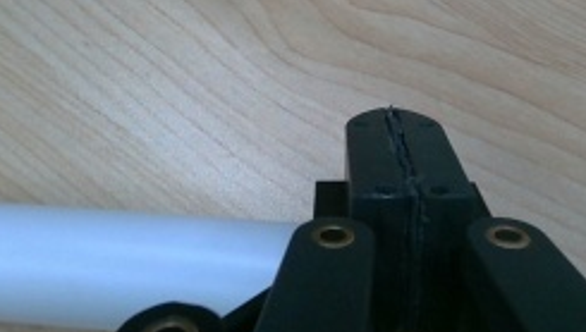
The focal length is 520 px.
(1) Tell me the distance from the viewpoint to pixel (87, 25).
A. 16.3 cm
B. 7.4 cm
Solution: A
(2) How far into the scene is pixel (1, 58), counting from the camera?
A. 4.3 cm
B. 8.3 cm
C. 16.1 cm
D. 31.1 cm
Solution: C
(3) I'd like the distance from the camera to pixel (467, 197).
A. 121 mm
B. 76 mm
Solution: B
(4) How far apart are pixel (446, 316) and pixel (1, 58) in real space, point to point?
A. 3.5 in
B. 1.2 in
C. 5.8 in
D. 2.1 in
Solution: C
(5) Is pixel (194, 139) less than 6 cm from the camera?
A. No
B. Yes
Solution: A
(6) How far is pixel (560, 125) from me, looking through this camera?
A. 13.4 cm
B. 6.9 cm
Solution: A
